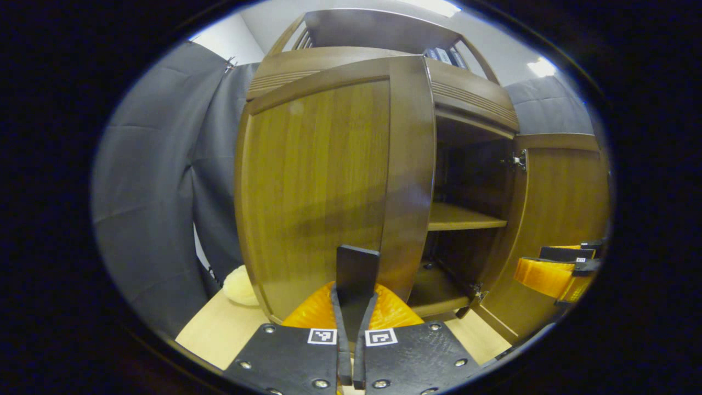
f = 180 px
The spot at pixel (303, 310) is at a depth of 0.083 m.
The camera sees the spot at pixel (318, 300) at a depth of 0.094 m.
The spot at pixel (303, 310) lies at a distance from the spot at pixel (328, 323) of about 0.020 m.
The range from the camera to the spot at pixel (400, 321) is 0.070 m.
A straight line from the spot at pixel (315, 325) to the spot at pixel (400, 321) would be 0.045 m long.
